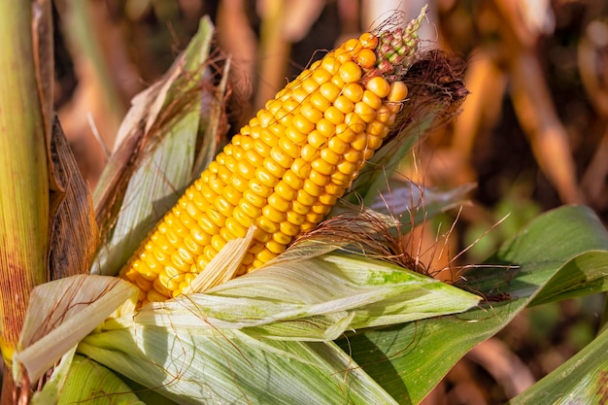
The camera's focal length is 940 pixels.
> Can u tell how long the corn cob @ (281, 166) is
It measures roughly 178 mm.
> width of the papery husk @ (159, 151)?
My estimate is 48 mm.
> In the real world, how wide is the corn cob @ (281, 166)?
53 mm or so.
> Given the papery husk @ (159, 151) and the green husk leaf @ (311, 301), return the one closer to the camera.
That would be the green husk leaf.
